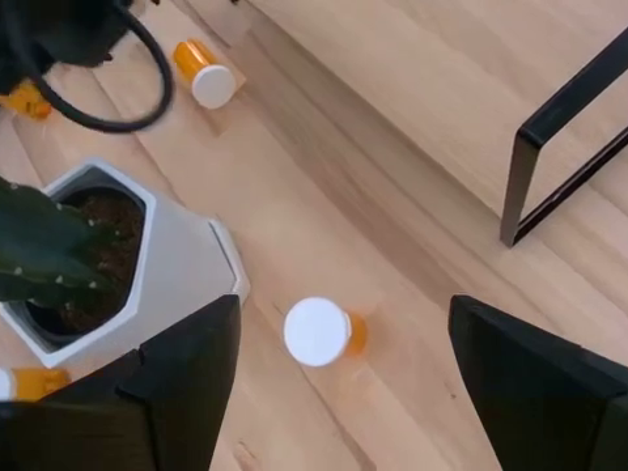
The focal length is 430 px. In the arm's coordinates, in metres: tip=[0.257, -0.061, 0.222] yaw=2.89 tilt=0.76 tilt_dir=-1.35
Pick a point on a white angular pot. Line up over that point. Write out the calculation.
White angular pot: pixel (189, 270)
Going straight down, the gripper lands at: (447, 348)
Error right in the image ≈ -0.166 m
Error up in the image ≈ 0.054 m
Image right, in the arm's axes = (cos(yaw), sin(yaw)) = (cos(2.89), sin(2.89)) = (-0.969, 0.249)
Image up, in the arm's axes = (-sin(yaw), cos(yaw)) = (-0.249, -0.969)
Move = error right × image right + error up × image up = -0.166 × (-0.969, 0.249) + 0.054 × (-0.249, -0.969) = (0.147, -0.094) m
Goal = tip + move = (0.257, -0.061) + (0.147, -0.094) = (0.404, -0.155) m
Length of the move = √(0.147² + (-0.094)²) = 0.174 m
Already lined up (within 0.02 m)? 0.174 ≥ 0.02, so no
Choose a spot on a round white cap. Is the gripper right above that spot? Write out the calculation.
Round white cap: pixel (212, 87)
Going straight down, the gripper lands at: (447, 348)
Error right in the image ≈ -0.201 m
Error up in the image ≈ 0.258 m
Image right, in the arm's axes = (cos(yaw), sin(yaw)) = (cos(2.89), sin(2.89)) = (-0.969, 0.249)
Image up, in the arm's axes = (-sin(yaw), cos(yaw)) = (-0.249, -0.969)
Move = error right × image right + error up × image up = -0.201 × (-0.969, 0.249) + 0.258 × (-0.249, -0.969) = (0.131, -0.300) m
Goal = tip + move = (0.257, -0.061) + (0.131, -0.300) = (0.388, -0.361) m
Length of the move = √(0.131² + (-0.300)²) = 0.327 m
Lined up (within 0.02 m)? 0.327 ≥ 0.02, so no
